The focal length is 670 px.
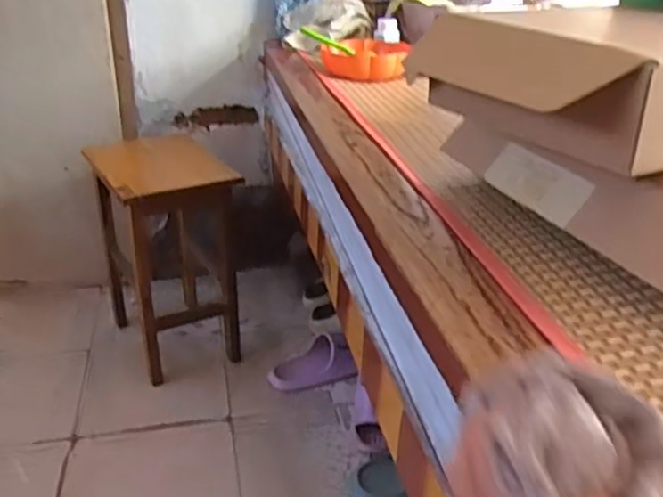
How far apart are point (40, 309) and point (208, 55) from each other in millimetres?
736

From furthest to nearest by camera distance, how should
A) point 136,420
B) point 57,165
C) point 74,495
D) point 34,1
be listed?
point 57,165 → point 34,1 → point 136,420 → point 74,495

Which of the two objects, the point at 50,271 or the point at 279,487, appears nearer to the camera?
the point at 279,487

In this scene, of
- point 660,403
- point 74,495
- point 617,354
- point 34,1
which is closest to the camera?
point 660,403

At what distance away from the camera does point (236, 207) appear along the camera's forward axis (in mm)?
1834

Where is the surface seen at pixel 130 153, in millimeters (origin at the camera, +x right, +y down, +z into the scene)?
(-446, -211, 1484)

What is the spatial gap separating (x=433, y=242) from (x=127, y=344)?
3.630 feet

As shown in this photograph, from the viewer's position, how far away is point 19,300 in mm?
1660

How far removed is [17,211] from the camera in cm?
170.4

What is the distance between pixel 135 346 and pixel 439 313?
1160mm

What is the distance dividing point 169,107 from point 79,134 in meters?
0.237

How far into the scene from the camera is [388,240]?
0.629 m

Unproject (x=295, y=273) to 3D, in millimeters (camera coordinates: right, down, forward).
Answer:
(-97, 68, 1803)

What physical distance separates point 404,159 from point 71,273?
1146 mm

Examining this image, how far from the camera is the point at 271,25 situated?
5.195 ft

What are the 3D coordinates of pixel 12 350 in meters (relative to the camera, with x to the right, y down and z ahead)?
(-0.712, 0.228, 1.496)

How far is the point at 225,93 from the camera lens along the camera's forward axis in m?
1.646

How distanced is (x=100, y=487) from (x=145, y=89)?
0.924 m

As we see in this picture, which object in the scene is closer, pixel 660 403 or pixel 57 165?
pixel 660 403

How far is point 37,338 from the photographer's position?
1.539 metres

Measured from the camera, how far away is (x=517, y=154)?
2.220 ft

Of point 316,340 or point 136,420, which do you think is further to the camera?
point 316,340

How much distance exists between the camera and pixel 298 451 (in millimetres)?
1263
